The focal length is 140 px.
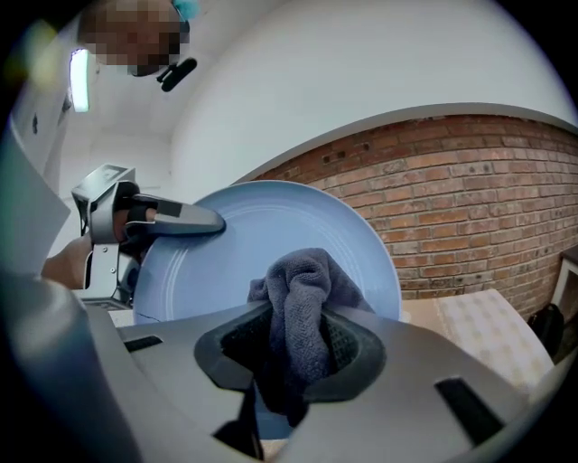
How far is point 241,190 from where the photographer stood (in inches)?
6.52

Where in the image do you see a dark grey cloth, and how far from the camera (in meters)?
(302, 311), 0.081 meters

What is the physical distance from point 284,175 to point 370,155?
0.487 meters

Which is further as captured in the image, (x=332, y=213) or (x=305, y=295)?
(x=332, y=213)

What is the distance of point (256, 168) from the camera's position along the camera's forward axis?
2.391 ft

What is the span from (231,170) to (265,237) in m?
0.898

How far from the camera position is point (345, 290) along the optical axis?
106 millimetres

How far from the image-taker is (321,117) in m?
0.461

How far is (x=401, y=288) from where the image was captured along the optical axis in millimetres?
515

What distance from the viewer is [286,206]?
16.8 centimetres

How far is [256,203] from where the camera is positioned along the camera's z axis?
170 mm

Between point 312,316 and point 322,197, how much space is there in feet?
0.422

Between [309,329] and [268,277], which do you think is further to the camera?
[268,277]

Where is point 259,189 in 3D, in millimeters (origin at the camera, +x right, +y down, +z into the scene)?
(-40, -54, 169)

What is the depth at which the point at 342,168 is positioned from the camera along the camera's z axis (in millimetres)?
595

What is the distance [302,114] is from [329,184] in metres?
0.350

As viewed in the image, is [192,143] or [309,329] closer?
[309,329]

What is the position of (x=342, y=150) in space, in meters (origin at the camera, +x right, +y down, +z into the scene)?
(0.249, -0.389, 0.576)
